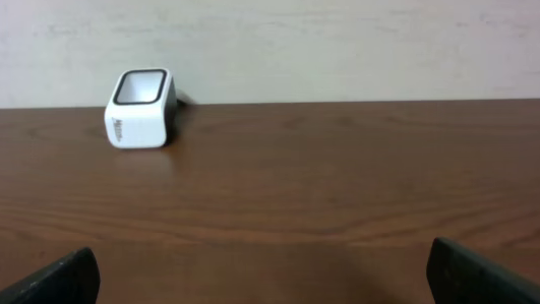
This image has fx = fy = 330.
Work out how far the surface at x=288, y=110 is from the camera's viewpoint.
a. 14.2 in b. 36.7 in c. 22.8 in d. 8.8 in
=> c
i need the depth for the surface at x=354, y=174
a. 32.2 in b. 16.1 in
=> b
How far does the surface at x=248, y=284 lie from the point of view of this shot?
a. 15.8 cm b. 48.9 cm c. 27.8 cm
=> c
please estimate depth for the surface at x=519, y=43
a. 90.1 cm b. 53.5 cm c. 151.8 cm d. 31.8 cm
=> b
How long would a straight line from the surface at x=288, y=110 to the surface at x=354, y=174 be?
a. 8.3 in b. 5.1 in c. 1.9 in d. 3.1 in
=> a
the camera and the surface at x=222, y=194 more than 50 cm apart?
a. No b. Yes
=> a
